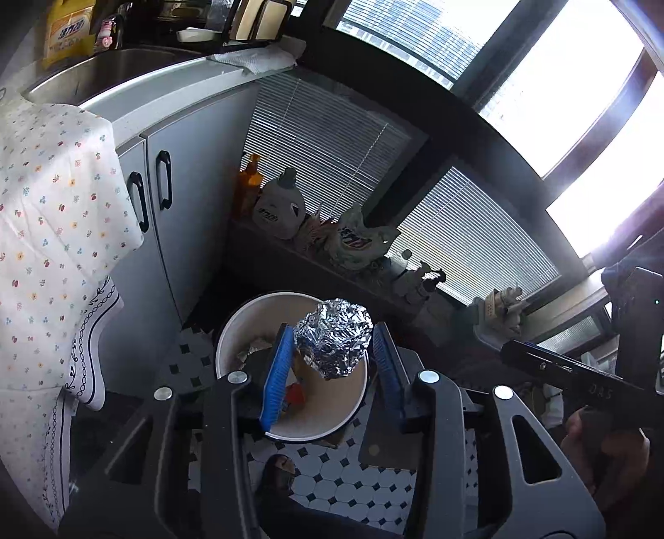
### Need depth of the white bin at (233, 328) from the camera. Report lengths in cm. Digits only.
36.6

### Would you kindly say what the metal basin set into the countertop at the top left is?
A kitchen sink

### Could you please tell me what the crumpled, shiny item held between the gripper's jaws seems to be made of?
Aluminium foil

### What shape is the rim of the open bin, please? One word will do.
Round

